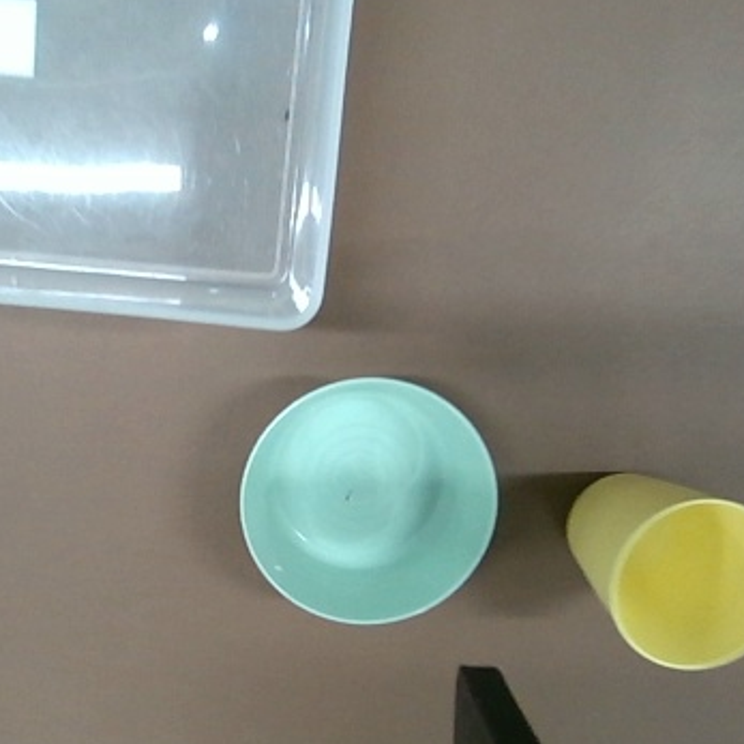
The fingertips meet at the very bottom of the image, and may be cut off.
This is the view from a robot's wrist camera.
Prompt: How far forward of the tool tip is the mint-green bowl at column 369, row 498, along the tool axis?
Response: 26.8 cm

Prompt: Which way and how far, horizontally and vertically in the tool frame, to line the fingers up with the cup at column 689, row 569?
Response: Right by 22.1 cm, down by 4.2 cm

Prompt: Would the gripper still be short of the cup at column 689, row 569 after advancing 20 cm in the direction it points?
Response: Yes

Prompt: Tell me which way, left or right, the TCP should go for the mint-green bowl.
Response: Right

